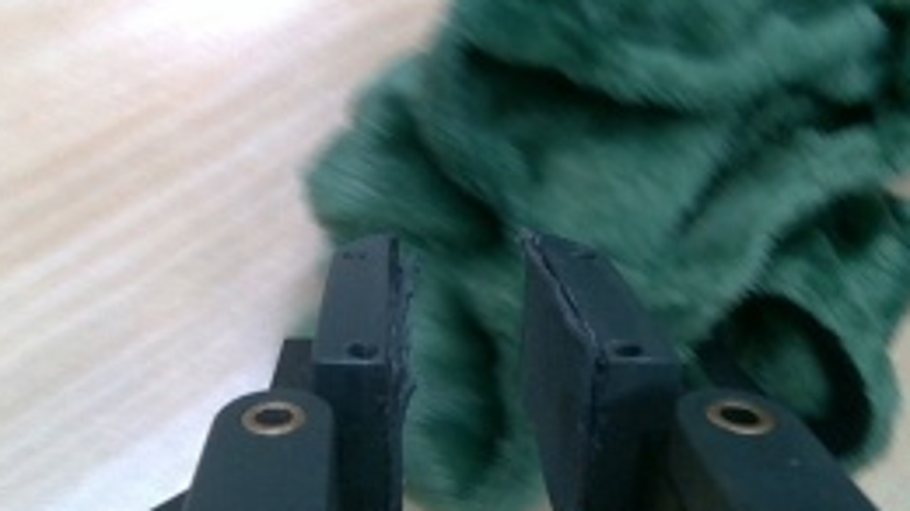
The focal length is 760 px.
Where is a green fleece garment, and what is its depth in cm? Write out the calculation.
Position in the image: (659, 110)
Edge pixels: (426, 50), (897, 401)
Size in pixels = sqrt((897 - 426)^2 + (401 - 50)^2) = 587 px
True size ≈ 12.2 cm
Depth = focal length * true size / size in pixels = 760 * 12.2 / 587 = 15.8 cm
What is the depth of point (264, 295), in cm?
19.1
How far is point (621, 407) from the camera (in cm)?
7.6
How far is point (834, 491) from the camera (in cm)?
6.0
